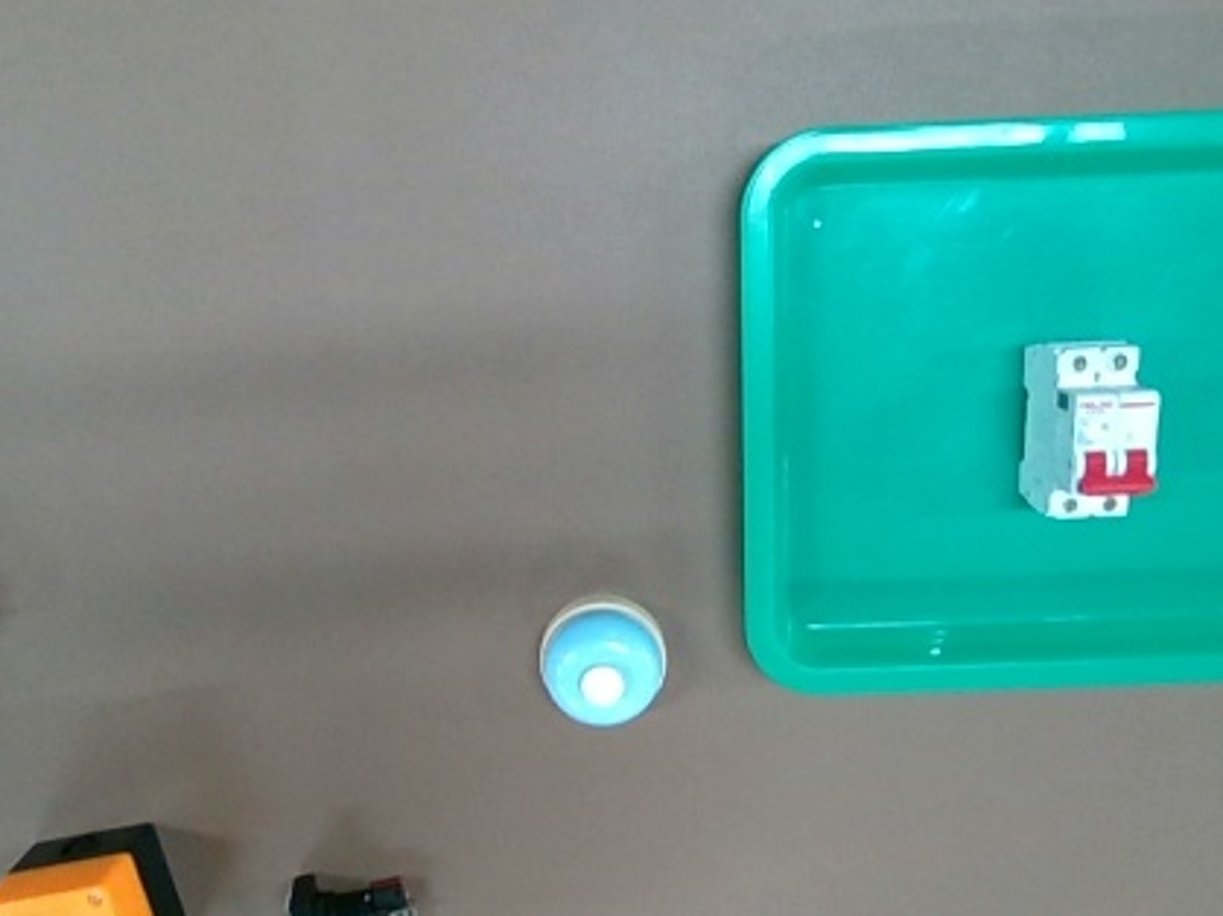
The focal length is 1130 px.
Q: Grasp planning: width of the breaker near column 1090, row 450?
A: 2.3 inches.
